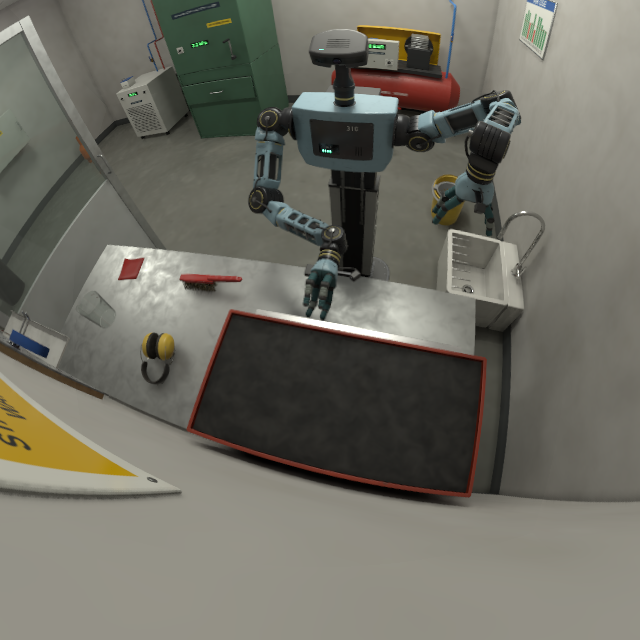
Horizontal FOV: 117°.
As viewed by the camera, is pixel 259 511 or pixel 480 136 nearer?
pixel 259 511

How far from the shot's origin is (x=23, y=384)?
9.65 inches

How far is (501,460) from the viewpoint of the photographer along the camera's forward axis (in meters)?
1.413

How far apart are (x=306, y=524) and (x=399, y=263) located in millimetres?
2108

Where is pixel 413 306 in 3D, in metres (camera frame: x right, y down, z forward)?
(0.334, -0.048, 1.090)

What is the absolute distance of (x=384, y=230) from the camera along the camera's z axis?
228.4 centimetres

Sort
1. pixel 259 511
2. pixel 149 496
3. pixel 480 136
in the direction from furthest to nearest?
pixel 480 136, pixel 259 511, pixel 149 496

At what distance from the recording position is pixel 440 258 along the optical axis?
2023mm

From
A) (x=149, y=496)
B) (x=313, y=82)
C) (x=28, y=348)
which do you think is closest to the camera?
(x=149, y=496)

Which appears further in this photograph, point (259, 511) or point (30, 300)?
point (30, 300)

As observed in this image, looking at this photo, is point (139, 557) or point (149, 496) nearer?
point (139, 557)

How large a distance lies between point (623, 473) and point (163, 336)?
1.594 meters

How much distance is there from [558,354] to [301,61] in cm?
389.0

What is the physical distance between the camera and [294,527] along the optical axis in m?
0.164

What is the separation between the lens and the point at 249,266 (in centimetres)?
122.9

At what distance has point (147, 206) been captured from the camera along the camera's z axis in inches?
107.27

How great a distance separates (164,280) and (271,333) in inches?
31.86

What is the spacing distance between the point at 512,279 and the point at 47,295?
2.679 metres

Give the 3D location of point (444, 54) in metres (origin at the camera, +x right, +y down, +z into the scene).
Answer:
(1.351, -2.880, 2.364)

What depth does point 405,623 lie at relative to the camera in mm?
59

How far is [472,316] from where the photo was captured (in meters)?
1.052

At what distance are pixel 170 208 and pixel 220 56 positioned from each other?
5.362ft

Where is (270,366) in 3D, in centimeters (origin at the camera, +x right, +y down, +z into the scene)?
(-10.6, 10.0, 66.5)
